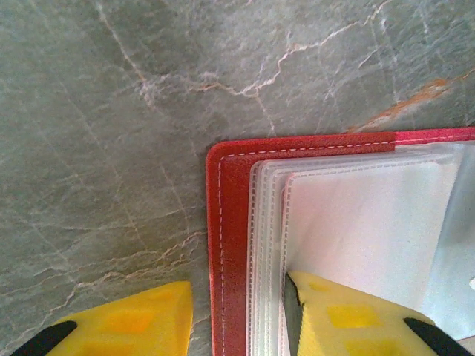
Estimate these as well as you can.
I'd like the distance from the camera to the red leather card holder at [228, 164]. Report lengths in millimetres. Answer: 80 millimeters.
